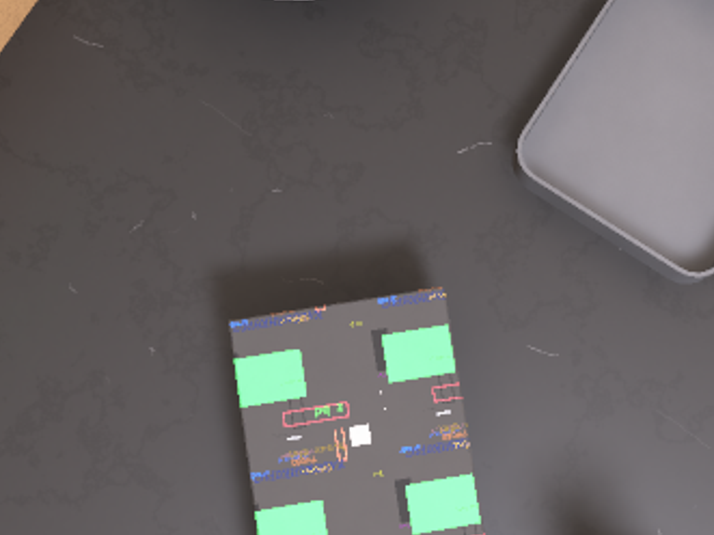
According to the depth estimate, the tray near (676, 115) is 734 mm from the camera.
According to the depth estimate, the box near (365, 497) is 645 mm from the camera.
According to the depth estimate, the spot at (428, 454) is 647 mm from the camera.
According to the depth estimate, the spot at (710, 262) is 722 mm from the camera.
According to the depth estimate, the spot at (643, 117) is 734 mm from the camera.
